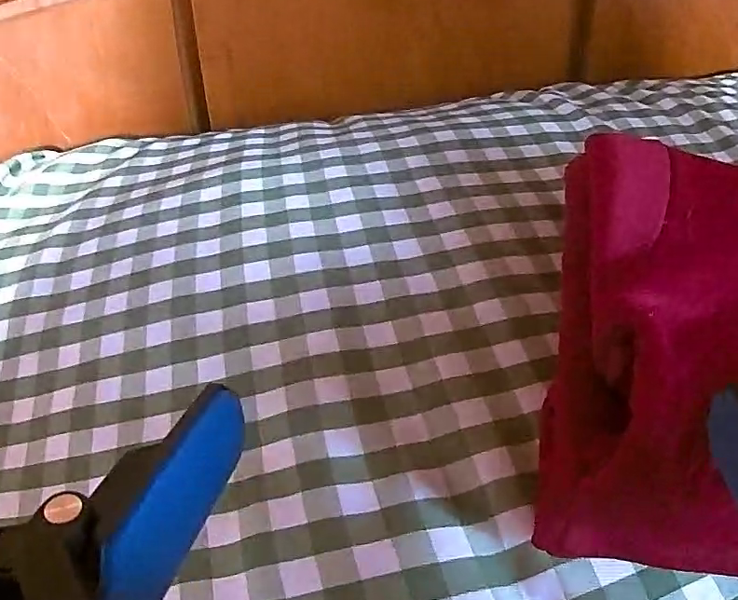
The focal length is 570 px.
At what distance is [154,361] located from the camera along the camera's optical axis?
300 mm

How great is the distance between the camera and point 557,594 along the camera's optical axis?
194 millimetres

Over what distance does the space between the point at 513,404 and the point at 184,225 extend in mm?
250

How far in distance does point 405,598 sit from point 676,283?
191 mm

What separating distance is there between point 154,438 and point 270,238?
15.6cm

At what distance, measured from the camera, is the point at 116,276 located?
351 mm

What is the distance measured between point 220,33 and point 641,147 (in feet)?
1.186

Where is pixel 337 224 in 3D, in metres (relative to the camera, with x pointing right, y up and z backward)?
(-0.021, 0.049, -0.378)

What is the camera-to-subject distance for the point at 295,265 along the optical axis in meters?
0.350

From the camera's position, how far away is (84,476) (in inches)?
9.77

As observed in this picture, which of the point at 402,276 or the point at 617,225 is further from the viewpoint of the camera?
the point at 402,276

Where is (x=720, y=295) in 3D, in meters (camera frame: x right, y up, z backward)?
(0.171, -0.001, -0.246)

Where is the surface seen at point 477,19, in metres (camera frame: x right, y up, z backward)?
(0.096, 0.265, -0.492)

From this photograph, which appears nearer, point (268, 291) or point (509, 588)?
point (509, 588)

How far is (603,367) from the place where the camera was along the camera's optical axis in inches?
9.23

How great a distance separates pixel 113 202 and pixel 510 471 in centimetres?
33.9

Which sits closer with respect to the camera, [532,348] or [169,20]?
[532,348]

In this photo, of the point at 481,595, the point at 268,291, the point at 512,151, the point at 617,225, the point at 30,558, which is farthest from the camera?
the point at 512,151

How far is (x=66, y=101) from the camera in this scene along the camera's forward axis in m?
0.468

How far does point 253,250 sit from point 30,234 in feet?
0.617

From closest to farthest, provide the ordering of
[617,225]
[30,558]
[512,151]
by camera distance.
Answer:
[30,558] < [617,225] < [512,151]

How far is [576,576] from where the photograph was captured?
0.652ft

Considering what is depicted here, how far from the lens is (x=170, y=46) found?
1.496ft
